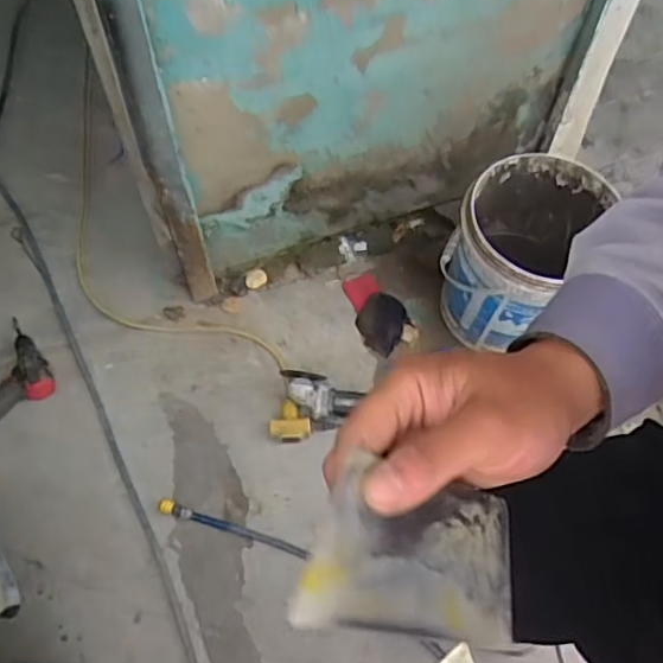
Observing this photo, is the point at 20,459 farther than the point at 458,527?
Yes

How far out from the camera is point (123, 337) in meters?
1.502

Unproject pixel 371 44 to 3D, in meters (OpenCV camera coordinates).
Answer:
(0.069, -0.490, 1.145)

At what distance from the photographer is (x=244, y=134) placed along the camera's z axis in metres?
1.207

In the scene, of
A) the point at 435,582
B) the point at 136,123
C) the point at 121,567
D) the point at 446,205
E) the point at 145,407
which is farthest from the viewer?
the point at 446,205

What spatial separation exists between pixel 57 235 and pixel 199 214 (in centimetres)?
45.9

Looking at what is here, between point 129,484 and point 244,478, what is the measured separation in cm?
23.2

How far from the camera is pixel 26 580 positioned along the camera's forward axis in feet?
4.130

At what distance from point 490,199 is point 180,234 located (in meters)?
0.636

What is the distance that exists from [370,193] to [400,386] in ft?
4.054

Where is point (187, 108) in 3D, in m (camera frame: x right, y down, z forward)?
(-0.241, -0.375, 1.121)

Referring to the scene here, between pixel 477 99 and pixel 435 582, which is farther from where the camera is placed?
pixel 477 99

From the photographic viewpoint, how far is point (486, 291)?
1.274m

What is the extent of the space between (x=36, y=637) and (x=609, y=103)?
1784 mm

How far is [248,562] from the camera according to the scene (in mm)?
1299

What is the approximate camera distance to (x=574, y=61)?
1.338m

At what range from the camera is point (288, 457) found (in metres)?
1.393

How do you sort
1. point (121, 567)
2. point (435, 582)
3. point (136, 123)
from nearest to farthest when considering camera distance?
point (435, 582) → point (136, 123) → point (121, 567)

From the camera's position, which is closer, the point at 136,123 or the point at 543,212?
the point at 136,123

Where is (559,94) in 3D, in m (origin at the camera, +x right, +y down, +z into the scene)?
(0.484, -0.505, 1.443)

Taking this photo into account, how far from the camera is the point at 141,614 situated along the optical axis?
4.115 ft

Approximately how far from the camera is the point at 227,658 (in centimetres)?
122.1

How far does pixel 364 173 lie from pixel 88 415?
77.5 centimetres
